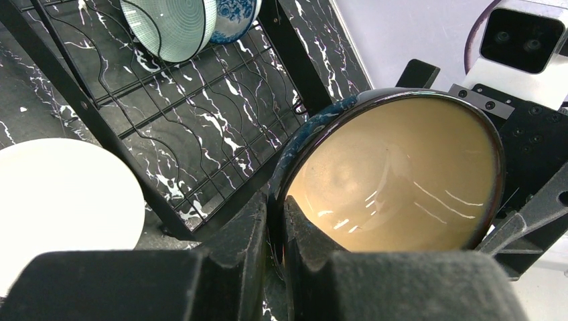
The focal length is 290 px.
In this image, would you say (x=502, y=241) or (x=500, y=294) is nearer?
(x=500, y=294)

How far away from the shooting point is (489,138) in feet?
0.458

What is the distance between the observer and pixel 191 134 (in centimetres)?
35.2

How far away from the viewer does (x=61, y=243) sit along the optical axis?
8.42 inches

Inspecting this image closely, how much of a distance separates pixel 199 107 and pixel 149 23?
0.105 meters

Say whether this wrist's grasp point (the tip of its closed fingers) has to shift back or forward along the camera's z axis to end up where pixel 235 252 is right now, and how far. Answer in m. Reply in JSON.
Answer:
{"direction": "back", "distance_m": 0.075}

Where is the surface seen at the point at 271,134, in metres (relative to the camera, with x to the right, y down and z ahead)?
(-0.011, -0.043, 0.439)

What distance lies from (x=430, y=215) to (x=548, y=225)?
72 millimetres

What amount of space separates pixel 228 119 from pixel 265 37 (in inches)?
6.43

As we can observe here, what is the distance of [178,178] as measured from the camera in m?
0.332

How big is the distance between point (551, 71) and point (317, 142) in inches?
7.37

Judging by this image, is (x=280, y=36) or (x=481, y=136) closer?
(x=481, y=136)

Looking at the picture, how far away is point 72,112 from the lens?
0.274 metres

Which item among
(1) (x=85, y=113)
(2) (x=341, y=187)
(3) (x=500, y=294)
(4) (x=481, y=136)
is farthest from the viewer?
(1) (x=85, y=113)

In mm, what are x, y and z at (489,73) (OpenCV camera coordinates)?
(156, -66, 211)

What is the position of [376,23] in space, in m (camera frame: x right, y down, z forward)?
(0.219, -0.314, 0.642)

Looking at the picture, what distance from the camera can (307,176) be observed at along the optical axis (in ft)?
0.513

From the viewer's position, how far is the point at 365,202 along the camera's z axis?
17.4 cm

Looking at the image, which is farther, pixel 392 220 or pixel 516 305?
pixel 392 220

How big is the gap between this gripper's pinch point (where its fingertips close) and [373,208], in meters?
0.066

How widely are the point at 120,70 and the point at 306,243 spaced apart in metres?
0.312

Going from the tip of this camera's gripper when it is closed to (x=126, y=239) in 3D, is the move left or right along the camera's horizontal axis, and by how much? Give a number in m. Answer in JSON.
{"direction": "left", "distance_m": 0.125}

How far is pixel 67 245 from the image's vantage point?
21.6 centimetres

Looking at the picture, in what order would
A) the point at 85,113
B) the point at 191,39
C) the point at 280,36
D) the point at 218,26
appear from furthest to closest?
the point at 280,36 > the point at 218,26 > the point at 191,39 > the point at 85,113

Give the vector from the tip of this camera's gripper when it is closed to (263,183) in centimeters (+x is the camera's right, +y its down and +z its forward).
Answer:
(-1.9, 1.1, 25.9)

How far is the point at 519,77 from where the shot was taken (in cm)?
19.9

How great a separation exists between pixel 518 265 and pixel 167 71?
37.1 cm
